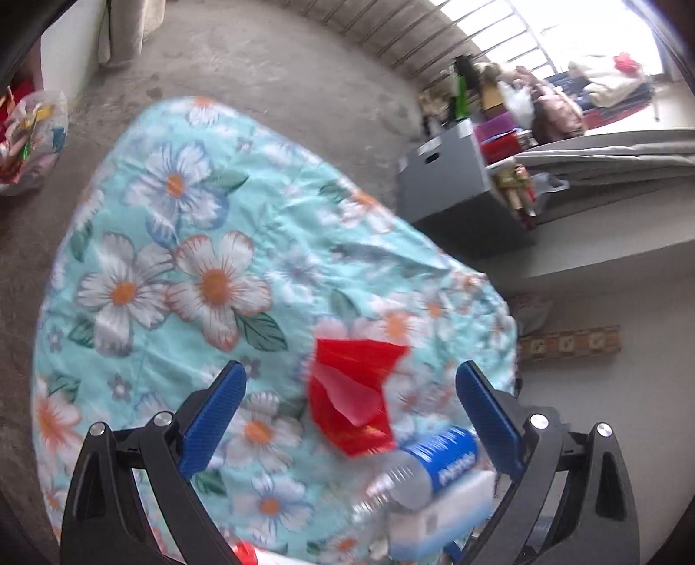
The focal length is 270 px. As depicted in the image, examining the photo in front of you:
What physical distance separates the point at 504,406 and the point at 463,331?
0.761ft

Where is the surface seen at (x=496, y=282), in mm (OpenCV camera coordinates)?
(807, -55, 1279)

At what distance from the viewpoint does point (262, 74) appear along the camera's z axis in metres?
0.770

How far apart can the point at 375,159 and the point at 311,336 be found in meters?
1.057

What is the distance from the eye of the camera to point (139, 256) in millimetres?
126

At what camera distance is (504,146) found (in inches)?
27.98

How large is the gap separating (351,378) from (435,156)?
1026 millimetres

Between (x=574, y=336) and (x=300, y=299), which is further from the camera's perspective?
(x=574, y=336)

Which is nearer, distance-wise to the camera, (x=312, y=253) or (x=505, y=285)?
(x=312, y=253)

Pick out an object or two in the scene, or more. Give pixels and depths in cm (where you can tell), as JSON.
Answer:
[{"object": "grey cabinet", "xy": [452, 174], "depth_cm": 84.3}, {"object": "blue-white box", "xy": [439, 517]}, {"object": "crumpled red wrapper", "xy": [352, 396], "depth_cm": 17.0}, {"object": "Pepsi bottle", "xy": [435, 465], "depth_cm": 18.3}, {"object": "floral tablecloth", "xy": [183, 278], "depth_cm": 14.3}]

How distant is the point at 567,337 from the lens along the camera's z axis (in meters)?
1.161

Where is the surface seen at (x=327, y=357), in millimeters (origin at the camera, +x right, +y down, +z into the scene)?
(-12, 40, 162)

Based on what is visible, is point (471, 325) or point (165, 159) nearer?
point (165, 159)

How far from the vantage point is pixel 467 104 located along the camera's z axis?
947mm

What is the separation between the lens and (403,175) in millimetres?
1069

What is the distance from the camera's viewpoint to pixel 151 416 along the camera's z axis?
120 mm

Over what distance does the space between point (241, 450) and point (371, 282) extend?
0.163 meters

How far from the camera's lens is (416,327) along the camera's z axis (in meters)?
0.238
